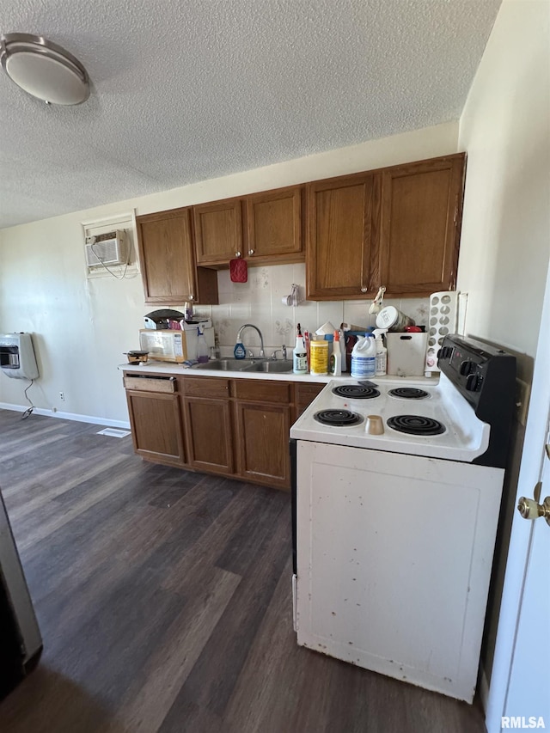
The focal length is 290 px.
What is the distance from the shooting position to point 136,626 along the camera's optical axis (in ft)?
4.11

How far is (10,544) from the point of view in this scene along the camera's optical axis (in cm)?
108

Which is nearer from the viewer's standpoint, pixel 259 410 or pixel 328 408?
pixel 328 408

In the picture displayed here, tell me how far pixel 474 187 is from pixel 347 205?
0.71 meters

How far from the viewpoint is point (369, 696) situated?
1015mm

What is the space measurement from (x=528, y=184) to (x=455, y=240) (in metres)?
0.94

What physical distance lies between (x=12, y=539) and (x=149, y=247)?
7.49 feet

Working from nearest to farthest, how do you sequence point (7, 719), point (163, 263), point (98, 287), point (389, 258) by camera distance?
point (7, 719), point (389, 258), point (163, 263), point (98, 287)

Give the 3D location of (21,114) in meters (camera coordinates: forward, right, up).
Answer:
(1.64, -1.42, 1.41)

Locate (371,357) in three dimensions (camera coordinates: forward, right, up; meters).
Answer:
(1.72, 0.57, 0.05)

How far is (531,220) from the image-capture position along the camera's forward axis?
2.76 ft

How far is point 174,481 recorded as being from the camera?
7.75 feet

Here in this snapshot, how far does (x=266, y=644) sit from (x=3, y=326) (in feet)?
16.8

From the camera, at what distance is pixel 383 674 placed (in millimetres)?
1064

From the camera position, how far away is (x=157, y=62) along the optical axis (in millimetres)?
1336

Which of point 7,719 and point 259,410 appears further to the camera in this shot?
point 259,410

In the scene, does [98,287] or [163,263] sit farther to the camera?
[98,287]

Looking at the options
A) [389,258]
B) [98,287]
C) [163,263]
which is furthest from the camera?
[98,287]

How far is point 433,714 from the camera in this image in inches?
37.9

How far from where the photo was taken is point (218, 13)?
3.66 feet

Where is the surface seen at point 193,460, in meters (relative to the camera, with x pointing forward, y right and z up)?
(2.43, -0.67, -0.78)

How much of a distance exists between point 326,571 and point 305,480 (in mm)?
351

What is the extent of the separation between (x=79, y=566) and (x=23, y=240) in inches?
157
